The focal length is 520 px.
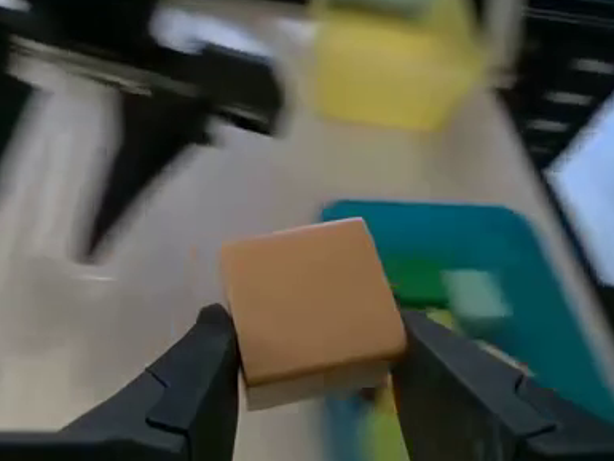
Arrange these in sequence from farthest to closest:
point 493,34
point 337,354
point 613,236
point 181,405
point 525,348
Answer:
point 613,236, point 493,34, point 525,348, point 337,354, point 181,405

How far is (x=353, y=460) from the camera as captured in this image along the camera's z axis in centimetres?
21.7

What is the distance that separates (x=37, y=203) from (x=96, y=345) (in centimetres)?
11.1

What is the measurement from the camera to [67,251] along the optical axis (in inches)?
11.94

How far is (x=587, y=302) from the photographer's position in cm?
37.1

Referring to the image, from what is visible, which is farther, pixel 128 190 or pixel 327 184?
pixel 327 184

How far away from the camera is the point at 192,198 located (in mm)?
352

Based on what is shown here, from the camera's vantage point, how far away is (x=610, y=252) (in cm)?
163.4

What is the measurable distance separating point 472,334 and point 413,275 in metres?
0.05

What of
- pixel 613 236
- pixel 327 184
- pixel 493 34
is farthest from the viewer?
pixel 613 236

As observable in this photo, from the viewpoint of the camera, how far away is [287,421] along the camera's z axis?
10.71 inches

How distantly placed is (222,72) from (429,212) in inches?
6.16

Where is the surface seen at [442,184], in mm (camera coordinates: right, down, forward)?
(105, -36, 420)

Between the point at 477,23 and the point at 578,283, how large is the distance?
12.00 inches

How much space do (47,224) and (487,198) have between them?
1.062 ft

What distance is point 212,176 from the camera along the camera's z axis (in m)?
0.37

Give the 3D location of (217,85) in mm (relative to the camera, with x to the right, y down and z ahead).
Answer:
(-33, -53, 189)

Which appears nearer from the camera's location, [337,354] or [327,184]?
[337,354]

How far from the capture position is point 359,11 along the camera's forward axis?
1.803 ft

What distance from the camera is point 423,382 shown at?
85mm

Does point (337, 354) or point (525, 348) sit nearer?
point (337, 354)

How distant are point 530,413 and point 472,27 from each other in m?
0.43

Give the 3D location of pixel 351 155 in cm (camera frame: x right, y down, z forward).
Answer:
(3.4, -5.9, 41.7)
